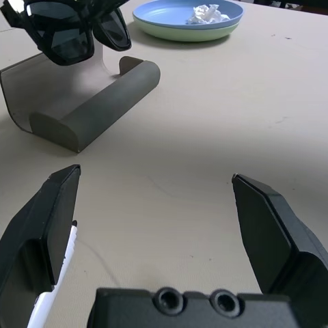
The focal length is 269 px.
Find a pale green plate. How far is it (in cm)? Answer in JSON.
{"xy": [187, 34], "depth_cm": 42.2}
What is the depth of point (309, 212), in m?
0.198
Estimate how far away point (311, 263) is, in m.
0.074
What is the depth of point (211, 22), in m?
0.448
